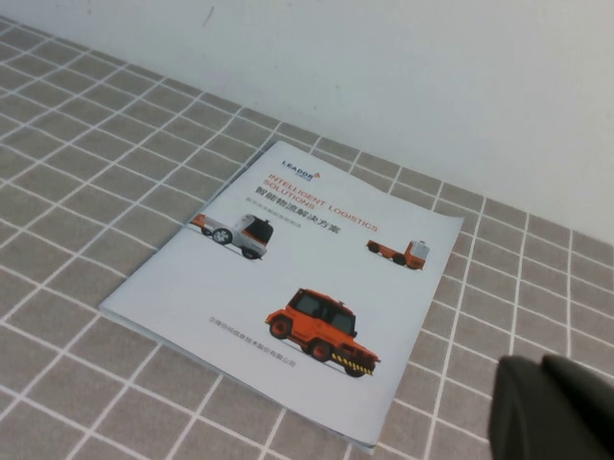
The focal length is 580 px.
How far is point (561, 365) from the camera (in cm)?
10.9
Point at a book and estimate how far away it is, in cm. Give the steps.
Pixel: (297, 285)
Opposite edges: (191, 219), (417, 336)
Span in the image = sqrt((417 - 191)^2 + (336 - 219)^2) = 254 px
Physical span ≈ 21.8 cm
Depth = focal length * physical span / span in the image = 580 * 21.8 / 254 = 49.8 cm
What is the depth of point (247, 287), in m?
0.467
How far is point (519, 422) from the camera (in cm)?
9.9
